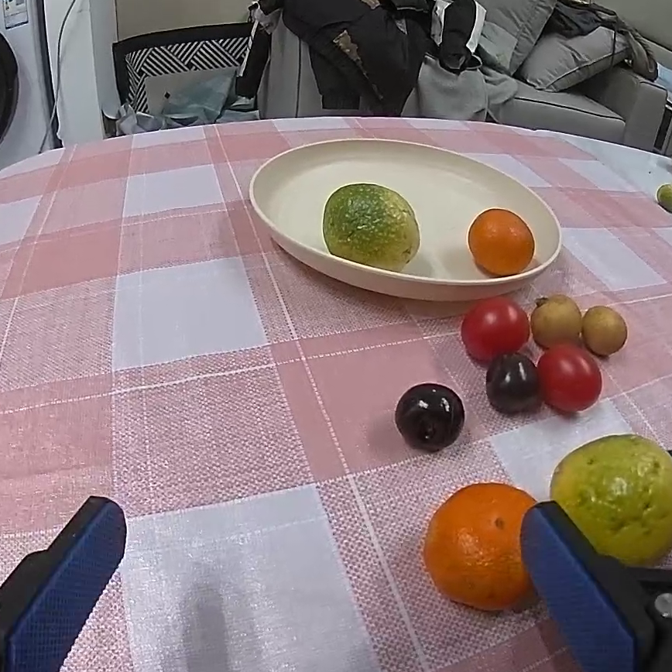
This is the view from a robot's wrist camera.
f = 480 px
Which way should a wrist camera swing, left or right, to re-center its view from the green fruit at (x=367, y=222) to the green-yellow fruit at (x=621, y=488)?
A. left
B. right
B
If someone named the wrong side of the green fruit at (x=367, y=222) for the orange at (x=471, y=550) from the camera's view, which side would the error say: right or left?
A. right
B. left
B
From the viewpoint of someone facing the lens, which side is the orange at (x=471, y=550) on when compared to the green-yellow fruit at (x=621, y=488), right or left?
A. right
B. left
A
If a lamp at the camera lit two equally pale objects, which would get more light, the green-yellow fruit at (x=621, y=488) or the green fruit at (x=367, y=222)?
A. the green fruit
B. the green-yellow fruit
B
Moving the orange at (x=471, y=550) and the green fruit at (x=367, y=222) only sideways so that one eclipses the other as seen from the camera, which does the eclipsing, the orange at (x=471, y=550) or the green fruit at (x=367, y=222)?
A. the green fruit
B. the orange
B
